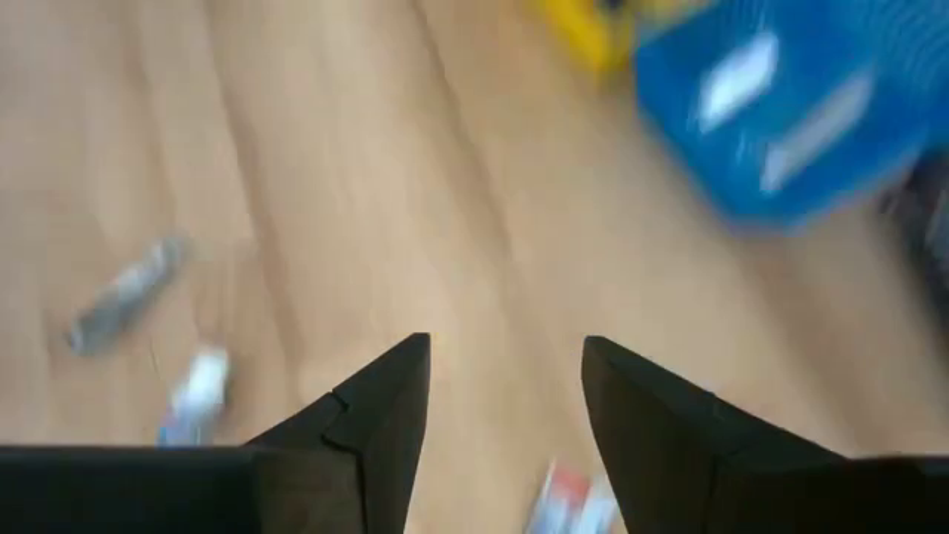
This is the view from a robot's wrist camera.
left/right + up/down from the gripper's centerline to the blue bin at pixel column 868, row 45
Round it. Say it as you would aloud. twenty-one centimetres to the right, eight centimetres up
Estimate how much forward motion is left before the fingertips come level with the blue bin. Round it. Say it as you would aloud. twenty centimetres
